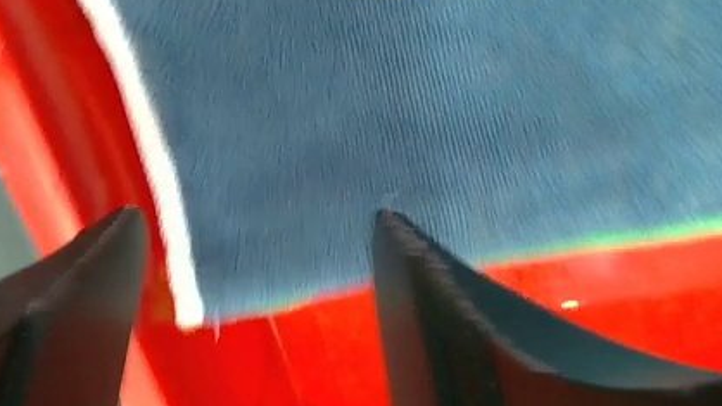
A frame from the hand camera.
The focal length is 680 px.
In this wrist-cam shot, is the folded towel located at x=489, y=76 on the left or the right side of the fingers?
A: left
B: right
B: right
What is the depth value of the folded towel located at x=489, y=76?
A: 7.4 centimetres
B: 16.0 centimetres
B: 16.0 centimetres
